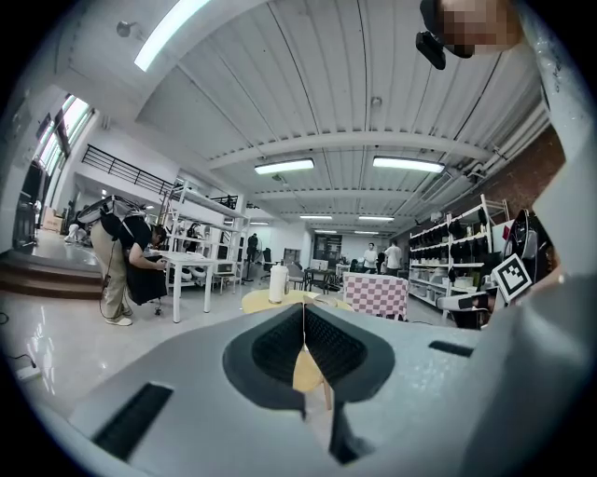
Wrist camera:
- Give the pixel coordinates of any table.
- column 253, row 302
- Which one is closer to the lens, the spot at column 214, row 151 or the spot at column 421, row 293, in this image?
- For the spot at column 214, row 151 versus the spot at column 421, row 293, closer to the camera is the spot at column 214, row 151.
